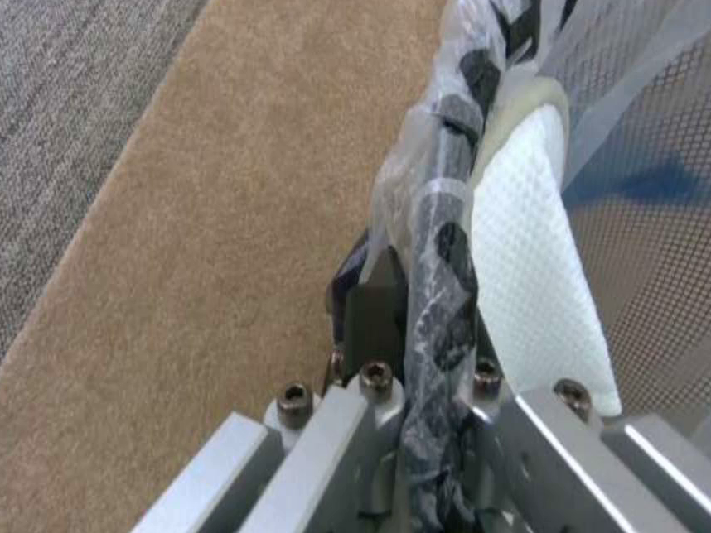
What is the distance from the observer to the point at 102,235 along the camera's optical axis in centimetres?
39.4

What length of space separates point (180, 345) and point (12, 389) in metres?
0.132

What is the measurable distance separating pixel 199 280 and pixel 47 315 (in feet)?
0.423

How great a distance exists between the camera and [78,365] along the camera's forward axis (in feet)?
1.170

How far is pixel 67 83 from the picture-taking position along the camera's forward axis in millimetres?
438

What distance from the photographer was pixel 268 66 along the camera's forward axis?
494 millimetres

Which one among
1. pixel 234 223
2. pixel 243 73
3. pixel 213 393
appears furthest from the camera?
pixel 243 73

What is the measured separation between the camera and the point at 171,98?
17.85 inches

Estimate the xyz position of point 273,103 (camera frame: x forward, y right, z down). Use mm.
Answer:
(480, -95, -143)

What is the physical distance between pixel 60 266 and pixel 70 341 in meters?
0.056

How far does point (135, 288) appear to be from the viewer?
15.21 inches

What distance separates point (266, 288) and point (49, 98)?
0.273 meters

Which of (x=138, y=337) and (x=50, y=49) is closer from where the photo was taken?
(x=138, y=337)

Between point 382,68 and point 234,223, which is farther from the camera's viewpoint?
point 382,68

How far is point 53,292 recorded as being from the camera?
370 millimetres

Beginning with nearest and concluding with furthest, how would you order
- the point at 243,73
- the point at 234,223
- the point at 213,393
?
the point at 213,393
the point at 234,223
the point at 243,73

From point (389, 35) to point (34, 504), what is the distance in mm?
536

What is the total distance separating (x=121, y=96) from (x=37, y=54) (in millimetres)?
90

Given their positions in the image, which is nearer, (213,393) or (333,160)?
(213,393)

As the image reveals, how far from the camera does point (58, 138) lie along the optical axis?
418 millimetres

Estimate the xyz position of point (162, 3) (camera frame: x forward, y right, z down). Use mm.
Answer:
(493, -231, -236)

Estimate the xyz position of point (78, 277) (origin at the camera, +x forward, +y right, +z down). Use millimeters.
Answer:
(378, -256, 8)

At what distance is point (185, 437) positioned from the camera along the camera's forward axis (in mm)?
358
